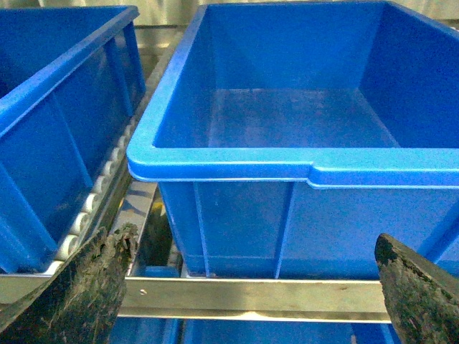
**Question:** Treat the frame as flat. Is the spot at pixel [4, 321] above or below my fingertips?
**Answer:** below

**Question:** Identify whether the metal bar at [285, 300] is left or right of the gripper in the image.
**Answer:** right

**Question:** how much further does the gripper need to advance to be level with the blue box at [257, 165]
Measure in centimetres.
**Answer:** about 7.4 centimetres

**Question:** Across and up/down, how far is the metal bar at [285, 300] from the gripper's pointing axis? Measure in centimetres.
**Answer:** right by 4.7 centimetres, down by 17.7 centimetres

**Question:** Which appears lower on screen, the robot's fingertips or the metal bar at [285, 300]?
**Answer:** the metal bar at [285, 300]

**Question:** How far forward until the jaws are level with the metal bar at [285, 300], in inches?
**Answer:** about 4.1 inches

